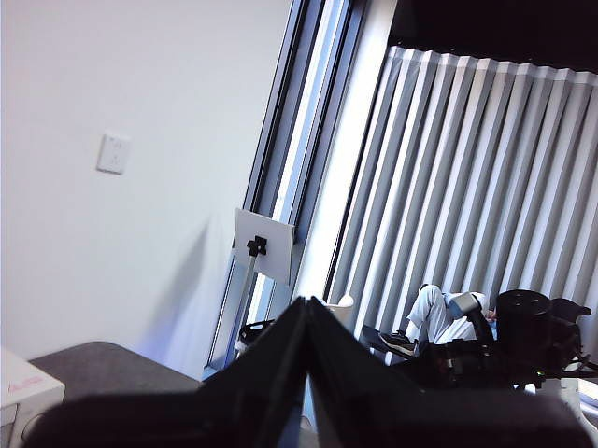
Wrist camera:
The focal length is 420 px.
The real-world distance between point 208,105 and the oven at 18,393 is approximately 971 mm.
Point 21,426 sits 520 mm from the camera.
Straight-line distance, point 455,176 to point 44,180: 2577 mm.
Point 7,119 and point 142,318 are 738 mm apart.
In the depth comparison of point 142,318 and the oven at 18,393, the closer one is the oven at 18,393.
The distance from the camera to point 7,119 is 767 mm.
